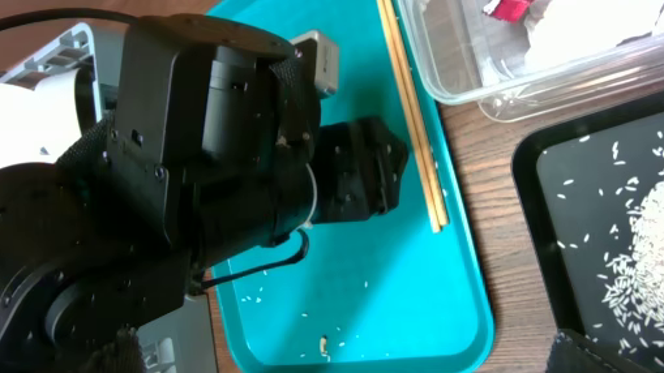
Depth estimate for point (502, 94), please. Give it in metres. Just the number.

0.314

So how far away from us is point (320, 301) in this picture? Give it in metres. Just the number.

0.422

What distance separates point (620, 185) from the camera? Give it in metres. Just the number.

0.280

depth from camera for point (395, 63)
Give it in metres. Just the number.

0.365

